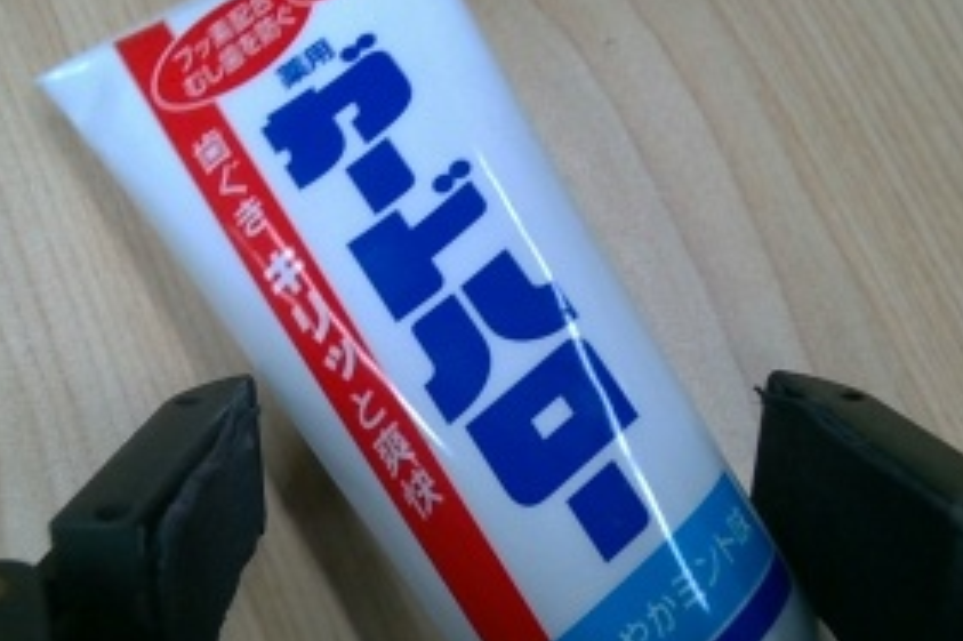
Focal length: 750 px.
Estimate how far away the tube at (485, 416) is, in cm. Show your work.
True size ≈ 4.0 cm
Opposite edges: (350, 498), (638, 325)
Size in pixels = √((638 − 350)² + (498 − 325)²) = 336 px
Distance = focal length × true size ÷ size in pixels = 750 × 4.0 ÷ 336 = 8.9 cm
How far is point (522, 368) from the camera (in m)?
0.085
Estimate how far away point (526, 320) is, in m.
0.086
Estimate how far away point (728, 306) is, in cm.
12.3
